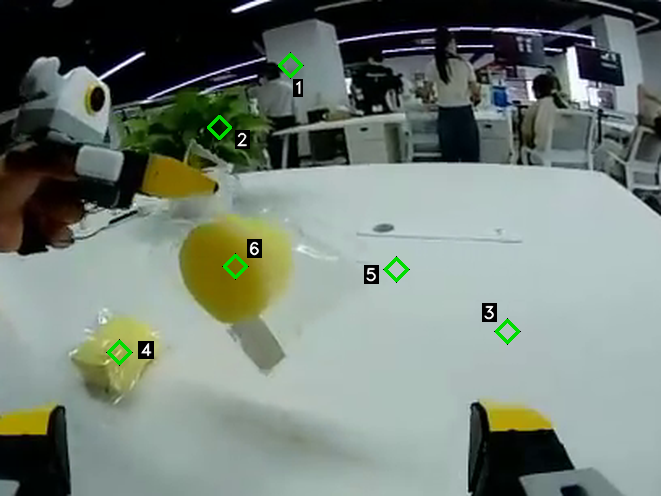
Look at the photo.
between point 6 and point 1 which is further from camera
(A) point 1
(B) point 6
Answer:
(A) point 1
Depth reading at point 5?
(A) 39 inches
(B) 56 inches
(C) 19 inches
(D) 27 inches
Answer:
(C) 19 inches
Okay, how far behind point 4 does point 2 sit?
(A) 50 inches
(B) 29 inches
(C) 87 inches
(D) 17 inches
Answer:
(D) 17 inches
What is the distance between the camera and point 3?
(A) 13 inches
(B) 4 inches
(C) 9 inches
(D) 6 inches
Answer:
(A) 13 inches
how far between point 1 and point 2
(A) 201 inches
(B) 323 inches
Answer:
(A) 201 inches
